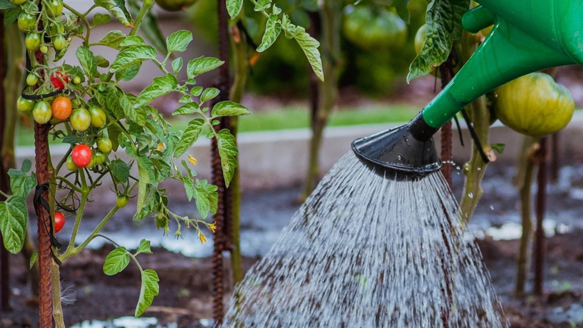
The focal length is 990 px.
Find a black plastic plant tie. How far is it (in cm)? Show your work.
Location: (474, 136)
Endpoints: (462, 109), (486, 163)
Apparent span = √((486 − 462)² + (163 − 109)²) = 59 px
Actual span ≈ 7.3 cm
Distance = focal length × actual span ÷ apparent span = 990 × 7.3 ÷ 59 = 122.5 cm
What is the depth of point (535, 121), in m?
1.251
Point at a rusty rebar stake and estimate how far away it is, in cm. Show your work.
Location: (540, 218)
Endpoints: (537, 294), (543, 138)
Apparent span = √((543 − 537)² + (294 − 138)²) = 156 px
Actual span ≈ 26.7 cm
Distance = focal length × actual span ÷ apparent span = 990 × 26.7 ÷ 156 = 169.4 cm
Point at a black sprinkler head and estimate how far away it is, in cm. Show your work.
Location: (400, 151)
Endpoints: (356, 153), (435, 148)
Apparent span = √((435 − 356)² + (153 − 148)²) = 79 px
Actual span ≈ 8.9 cm
Distance = focal length × actual span ÷ apparent span = 990 × 8.9 ÷ 79 = 111.5 cm
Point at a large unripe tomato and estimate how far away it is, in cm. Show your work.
Location: (534, 105)
Endpoints: (496, 102), (574, 108)
Apparent span = √((574 − 496)² + (108 − 102)²) = 78 px
Actual span ≈ 9.9 cm
Distance = focal length × actual span ÷ apparent span = 990 × 9.9 ÷ 78 = 125.7 cm
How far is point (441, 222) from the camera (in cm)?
123.6
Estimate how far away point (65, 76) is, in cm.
101.5
